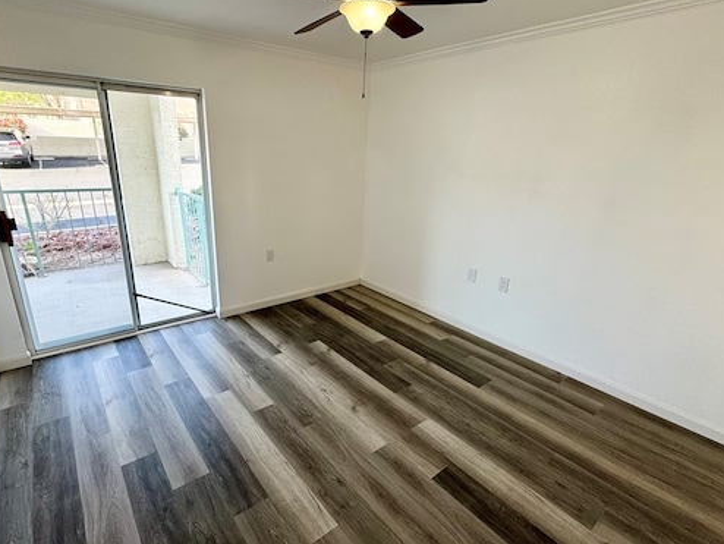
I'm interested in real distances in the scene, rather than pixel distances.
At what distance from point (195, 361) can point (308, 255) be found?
1.65m

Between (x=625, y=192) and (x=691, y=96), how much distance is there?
22.1 inches

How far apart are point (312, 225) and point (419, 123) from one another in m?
1.42

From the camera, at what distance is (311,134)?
3.58 meters

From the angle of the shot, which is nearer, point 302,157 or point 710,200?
point 710,200

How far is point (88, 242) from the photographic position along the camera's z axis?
384 centimetres

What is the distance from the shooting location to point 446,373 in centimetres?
277

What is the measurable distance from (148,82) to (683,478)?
4055 millimetres

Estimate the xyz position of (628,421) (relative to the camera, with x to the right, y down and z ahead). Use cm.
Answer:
(163, 93, 242)

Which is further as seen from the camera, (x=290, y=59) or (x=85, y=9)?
(x=290, y=59)

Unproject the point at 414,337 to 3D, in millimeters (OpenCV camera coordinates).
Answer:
(434, 575, 3260)

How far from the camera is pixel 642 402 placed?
100 inches

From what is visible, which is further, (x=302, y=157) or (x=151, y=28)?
(x=302, y=157)

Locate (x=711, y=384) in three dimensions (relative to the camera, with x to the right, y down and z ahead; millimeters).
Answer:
(1998, 653, 2299)

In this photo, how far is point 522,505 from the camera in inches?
69.9

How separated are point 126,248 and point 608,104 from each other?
3533mm

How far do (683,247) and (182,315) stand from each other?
3.70m

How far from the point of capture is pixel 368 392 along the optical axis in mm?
2484

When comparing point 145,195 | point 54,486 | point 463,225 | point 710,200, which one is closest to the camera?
point 54,486

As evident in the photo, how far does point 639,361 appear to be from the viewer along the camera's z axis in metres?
2.54

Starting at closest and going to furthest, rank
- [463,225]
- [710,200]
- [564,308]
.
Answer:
[710,200]
[564,308]
[463,225]

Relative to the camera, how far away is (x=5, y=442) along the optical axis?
1.84 m

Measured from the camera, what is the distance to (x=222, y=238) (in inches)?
128
